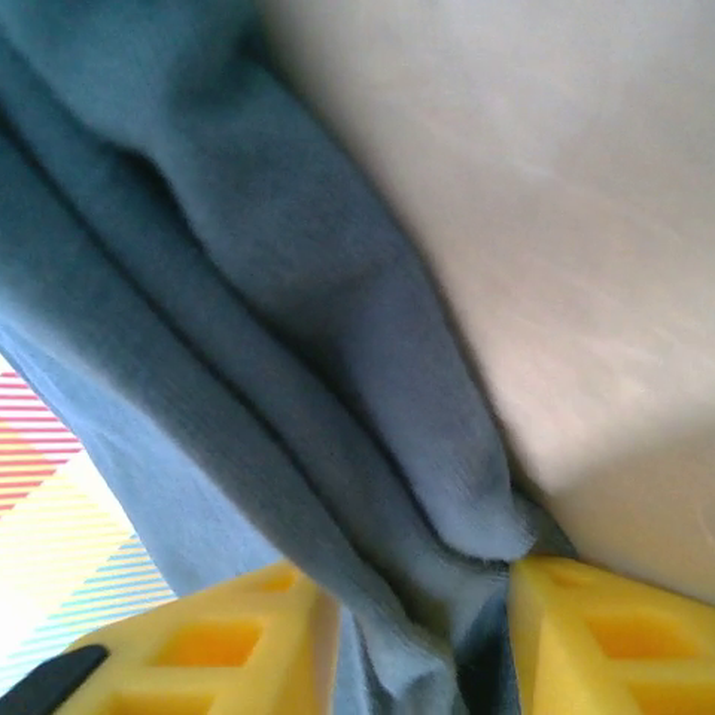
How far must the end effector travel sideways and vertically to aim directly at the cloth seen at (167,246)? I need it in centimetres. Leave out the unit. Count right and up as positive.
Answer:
-3.3, 5.2
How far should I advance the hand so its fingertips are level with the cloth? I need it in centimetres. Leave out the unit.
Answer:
0.6
